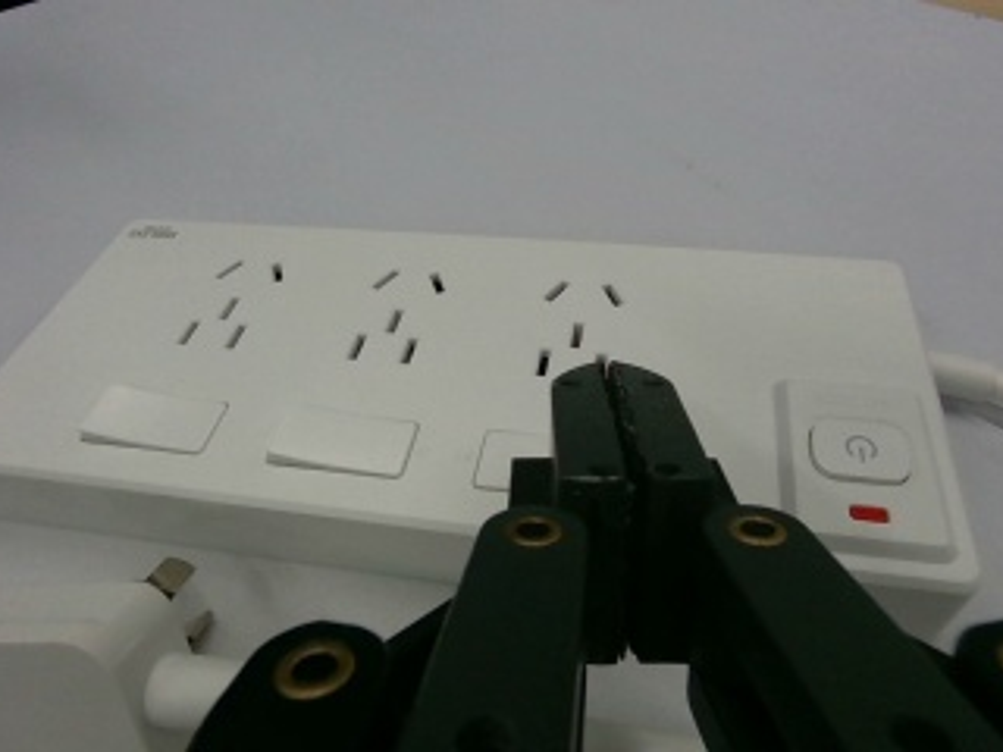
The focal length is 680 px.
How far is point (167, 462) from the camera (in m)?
0.138
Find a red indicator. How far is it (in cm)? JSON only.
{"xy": [863, 512], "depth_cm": 12.0}
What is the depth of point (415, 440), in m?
0.138
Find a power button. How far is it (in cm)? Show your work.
Location: (860, 446)
Endpoints: (813, 452), (910, 452)
Apparent span = 910 - 813 = 97 px
Physical span: about 1.8 cm
Distance from the camera = focal length * physical span / apparent span = 680 * 1.8 / 97 = 12.6 cm
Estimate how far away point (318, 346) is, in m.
0.157
